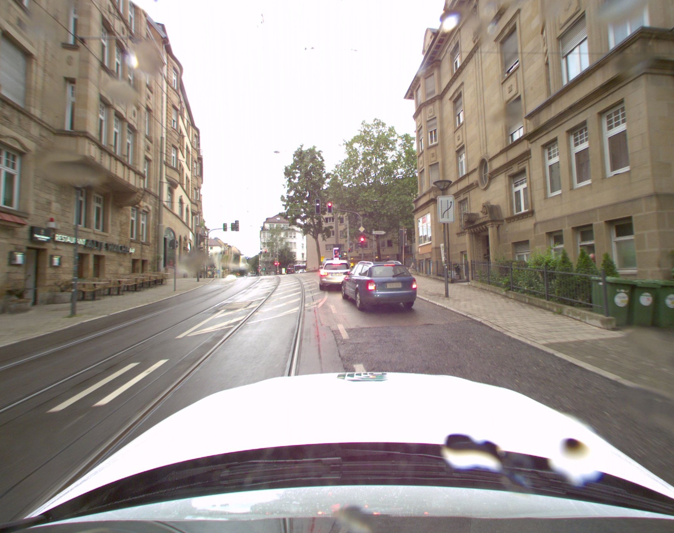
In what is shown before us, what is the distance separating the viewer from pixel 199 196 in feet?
139

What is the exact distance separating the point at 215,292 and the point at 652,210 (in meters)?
17.3

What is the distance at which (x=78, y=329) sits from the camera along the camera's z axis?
8.31m

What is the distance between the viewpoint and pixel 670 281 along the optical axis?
20.5 ft

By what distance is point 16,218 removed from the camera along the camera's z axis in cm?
1057

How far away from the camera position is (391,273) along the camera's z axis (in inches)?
343

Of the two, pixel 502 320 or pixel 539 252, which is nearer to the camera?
pixel 502 320

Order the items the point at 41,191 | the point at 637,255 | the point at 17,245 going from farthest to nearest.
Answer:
the point at 41,191 > the point at 17,245 > the point at 637,255

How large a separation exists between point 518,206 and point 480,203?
105 inches

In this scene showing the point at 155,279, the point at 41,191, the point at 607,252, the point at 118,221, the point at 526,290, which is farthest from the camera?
the point at 155,279

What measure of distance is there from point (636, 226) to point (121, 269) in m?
22.3

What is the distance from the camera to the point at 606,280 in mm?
6258

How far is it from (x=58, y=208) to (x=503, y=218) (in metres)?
19.2

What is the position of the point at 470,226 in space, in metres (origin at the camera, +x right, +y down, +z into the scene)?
(7.40, -2.18, 16.22)

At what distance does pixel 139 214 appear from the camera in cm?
2013

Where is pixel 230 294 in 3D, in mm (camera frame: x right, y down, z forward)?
(-5076, 1309, 15252)

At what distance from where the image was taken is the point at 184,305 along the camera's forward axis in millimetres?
11717

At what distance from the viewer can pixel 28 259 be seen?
12026 mm

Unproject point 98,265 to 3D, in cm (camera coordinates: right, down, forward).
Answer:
(-1180, -8, 1609)

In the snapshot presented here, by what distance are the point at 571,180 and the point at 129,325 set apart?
13741 millimetres

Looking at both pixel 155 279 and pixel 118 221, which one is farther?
pixel 155 279

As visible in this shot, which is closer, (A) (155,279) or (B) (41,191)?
(B) (41,191)

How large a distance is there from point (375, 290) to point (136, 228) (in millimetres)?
18091
